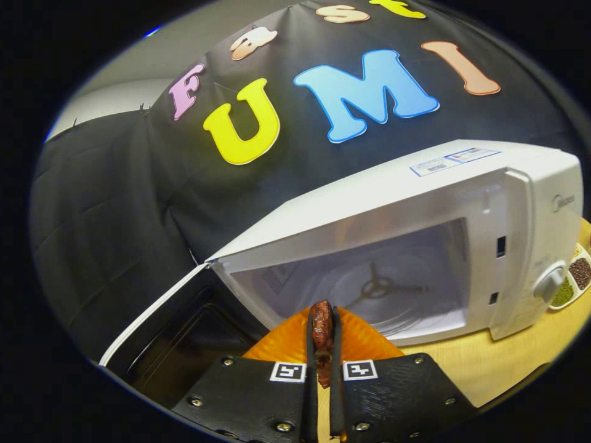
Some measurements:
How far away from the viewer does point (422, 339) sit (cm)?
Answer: 17.1
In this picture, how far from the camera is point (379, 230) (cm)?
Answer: 11.4
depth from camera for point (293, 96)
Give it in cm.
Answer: 48.7
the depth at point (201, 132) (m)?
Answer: 0.663
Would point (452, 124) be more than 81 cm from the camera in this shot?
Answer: No.
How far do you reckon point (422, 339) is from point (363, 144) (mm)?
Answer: 497
